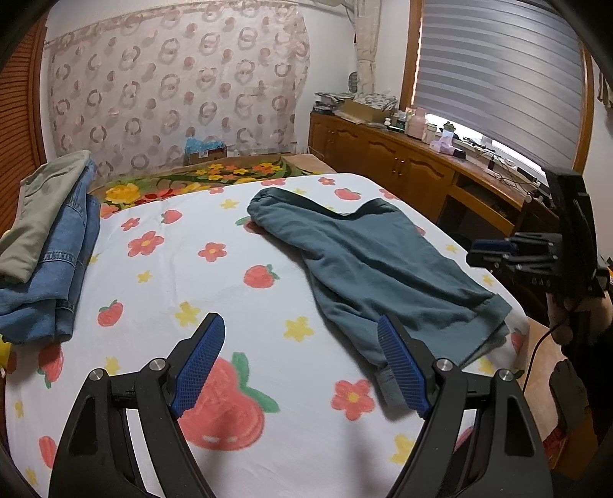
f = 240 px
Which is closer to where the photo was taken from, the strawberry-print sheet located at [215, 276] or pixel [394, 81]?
The strawberry-print sheet located at [215, 276]
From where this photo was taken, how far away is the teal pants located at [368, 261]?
241 millimetres
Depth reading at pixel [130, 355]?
146 millimetres
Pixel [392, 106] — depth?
1384 millimetres
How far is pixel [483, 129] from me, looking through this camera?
972 millimetres
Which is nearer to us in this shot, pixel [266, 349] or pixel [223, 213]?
Pixel [266, 349]
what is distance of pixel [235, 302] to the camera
205 millimetres
